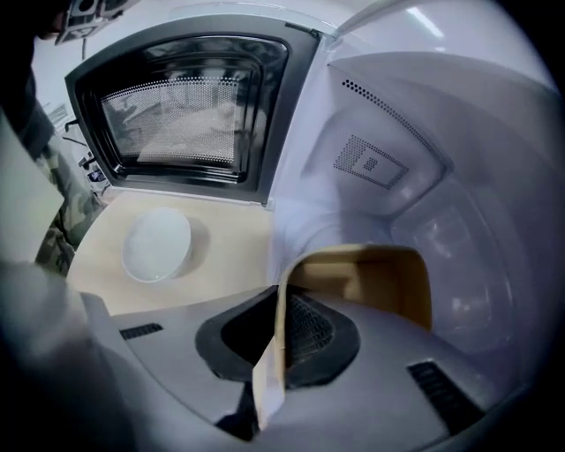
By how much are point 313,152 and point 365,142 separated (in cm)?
7.7

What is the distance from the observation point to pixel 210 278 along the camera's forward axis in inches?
6.99

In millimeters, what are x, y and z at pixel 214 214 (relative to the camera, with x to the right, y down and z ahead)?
(-121, -15, 223)

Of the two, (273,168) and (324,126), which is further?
(273,168)

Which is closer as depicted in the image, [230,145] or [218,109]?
[218,109]

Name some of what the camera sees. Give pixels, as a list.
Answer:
- tan food container [375, 283]

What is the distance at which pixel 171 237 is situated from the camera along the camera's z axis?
159 mm

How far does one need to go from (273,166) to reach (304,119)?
0.257 feet

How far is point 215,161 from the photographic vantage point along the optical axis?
7.44 inches

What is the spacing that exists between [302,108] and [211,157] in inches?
5.85

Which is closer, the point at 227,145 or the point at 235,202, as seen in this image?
the point at 227,145

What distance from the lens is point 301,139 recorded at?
0.15 m

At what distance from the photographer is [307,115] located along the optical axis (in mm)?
123

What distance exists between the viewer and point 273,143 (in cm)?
15.6

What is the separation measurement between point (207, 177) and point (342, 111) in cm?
21.4

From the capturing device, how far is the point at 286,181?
0.21 metres

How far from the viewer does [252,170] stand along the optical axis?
0.642 ft

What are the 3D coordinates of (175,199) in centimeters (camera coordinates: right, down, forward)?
(-20.3, -4.4, 21.0)
